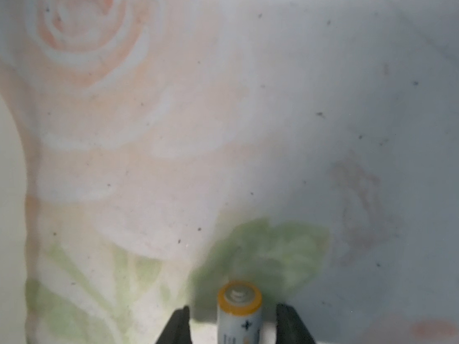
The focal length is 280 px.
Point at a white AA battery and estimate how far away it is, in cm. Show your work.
Location: (237, 297)
Edge pixels: (218, 340), (259, 340)
Size in pixels = 259 - 218 = 41 px
True size ≈ 1.3 cm
Distance = focal length · true size / size in pixels = 280 · 1.3 / 41 = 8.9 cm
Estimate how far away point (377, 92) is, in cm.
7.8
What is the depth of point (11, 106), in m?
0.096
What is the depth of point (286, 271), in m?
0.093
